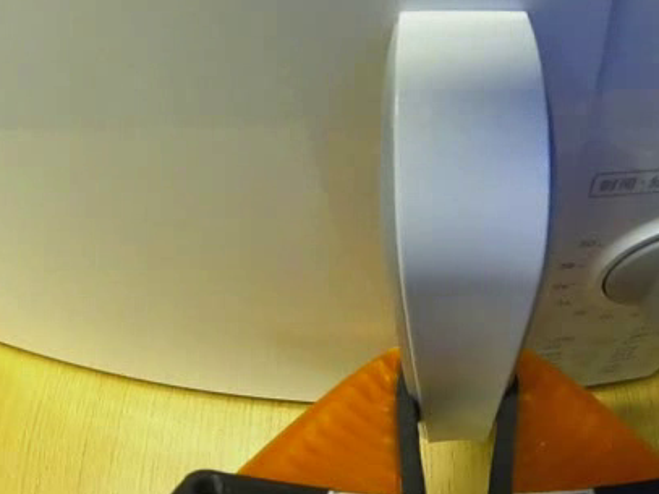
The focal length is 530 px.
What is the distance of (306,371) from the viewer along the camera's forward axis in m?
0.185

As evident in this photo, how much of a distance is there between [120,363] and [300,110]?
18.8 cm

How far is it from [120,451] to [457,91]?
0.815ft

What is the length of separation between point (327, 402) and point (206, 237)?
52 millimetres

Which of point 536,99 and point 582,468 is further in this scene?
point 582,468

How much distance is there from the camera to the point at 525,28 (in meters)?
0.060

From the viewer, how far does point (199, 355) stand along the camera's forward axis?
18.8 cm

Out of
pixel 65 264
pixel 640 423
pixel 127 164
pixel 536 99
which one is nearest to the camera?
pixel 536 99

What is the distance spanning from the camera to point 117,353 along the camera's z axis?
0.691 ft

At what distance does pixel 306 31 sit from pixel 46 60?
0.055 meters

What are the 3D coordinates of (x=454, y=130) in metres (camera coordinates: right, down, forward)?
(0.014, -0.015, 0.057)

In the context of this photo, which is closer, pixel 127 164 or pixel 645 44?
pixel 645 44

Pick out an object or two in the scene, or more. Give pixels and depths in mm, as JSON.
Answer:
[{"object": "door", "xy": [183, 97], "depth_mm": 86}]

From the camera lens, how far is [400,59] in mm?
61

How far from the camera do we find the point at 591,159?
0.278 ft

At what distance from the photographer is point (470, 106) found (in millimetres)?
57

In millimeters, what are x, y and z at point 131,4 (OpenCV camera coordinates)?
(-35, -41, 72)

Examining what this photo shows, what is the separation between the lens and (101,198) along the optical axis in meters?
0.116
